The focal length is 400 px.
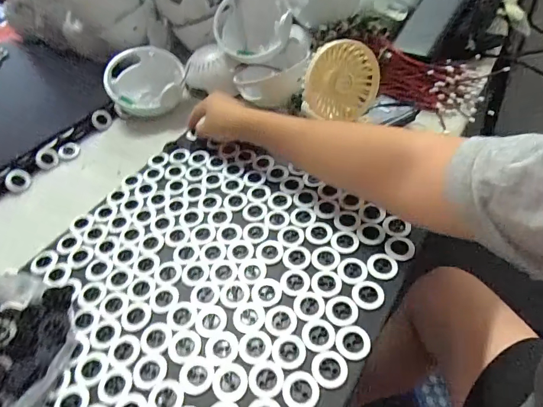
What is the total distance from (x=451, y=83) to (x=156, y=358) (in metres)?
0.544

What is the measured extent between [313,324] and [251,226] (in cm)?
13.4

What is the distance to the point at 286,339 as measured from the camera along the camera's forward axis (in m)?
0.340

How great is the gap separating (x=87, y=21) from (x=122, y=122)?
20.1 cm

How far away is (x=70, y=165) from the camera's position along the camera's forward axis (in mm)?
546

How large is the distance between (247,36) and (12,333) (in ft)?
1.791

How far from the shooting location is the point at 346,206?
0.445 meters

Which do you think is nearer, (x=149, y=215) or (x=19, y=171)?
(x=149, y=215)

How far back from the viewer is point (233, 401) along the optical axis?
0.310m

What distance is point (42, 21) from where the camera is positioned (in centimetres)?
73.2

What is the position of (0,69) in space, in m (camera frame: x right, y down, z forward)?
(-0.516, -0.255, 0.753)

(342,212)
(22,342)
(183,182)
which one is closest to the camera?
(22,342)

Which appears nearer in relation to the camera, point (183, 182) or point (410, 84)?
point (183, 182)

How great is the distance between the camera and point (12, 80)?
2.431ft

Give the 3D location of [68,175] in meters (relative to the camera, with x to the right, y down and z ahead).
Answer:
(-0.271, -0.037, 0.528)

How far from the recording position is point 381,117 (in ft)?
1.763

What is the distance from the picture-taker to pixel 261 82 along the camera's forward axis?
21.64 inches

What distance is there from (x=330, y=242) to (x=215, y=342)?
153 millimetres

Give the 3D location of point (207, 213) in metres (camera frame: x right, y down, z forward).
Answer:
(-0.074, 0.012, 0.457)

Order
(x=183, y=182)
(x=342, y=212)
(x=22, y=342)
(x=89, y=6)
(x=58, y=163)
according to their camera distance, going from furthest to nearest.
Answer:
1. (x=89, y=6)
2. (x=58, y=163)
3. (x=183, y=182)
4. (x=342, y=212)
5. (x=22, y=342)

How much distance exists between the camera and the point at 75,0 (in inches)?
24.88

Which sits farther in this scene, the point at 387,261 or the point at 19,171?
the point at 19,171

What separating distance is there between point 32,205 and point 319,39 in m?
0.477
